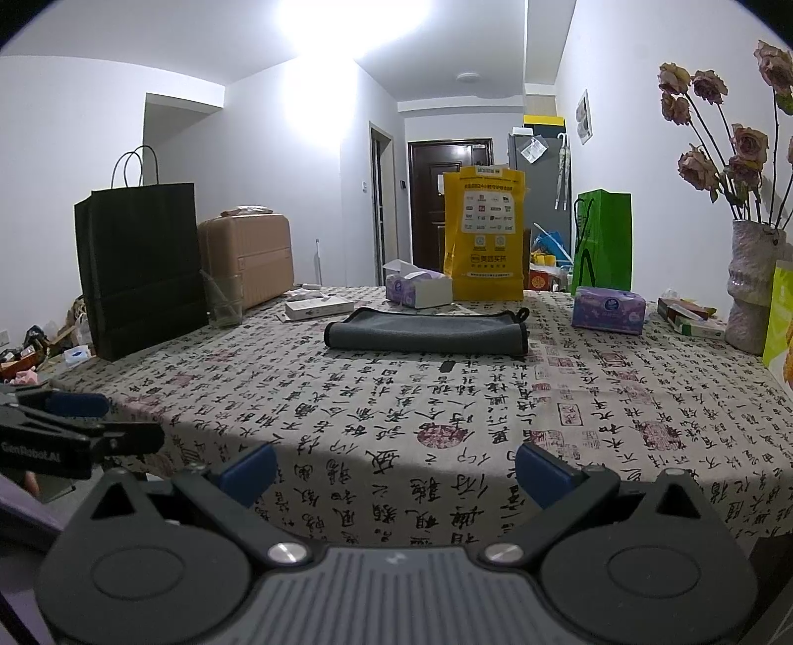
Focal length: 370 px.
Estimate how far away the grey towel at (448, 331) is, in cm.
52.4
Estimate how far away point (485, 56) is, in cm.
268.4
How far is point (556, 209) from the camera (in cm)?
286.8
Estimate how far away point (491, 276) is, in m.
0.790
